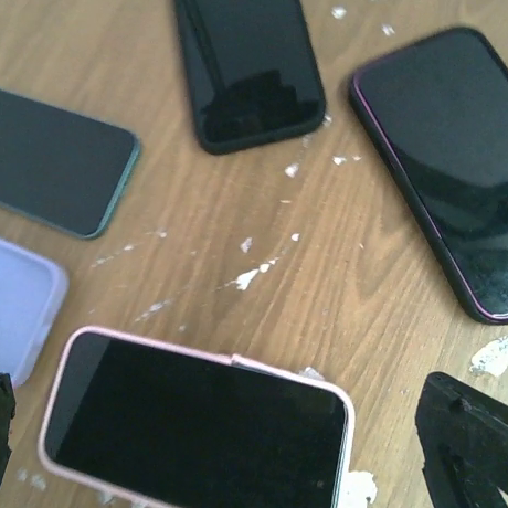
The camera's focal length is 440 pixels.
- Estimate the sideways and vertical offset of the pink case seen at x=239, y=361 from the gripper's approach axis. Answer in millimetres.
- right by 14 mm and down by 71 mm
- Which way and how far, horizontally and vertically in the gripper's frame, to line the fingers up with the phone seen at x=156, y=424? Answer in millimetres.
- left by 27 mm and down by 100 mm
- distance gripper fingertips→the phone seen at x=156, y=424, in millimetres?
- 133 mm
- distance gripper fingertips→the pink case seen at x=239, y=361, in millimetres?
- 121 mm
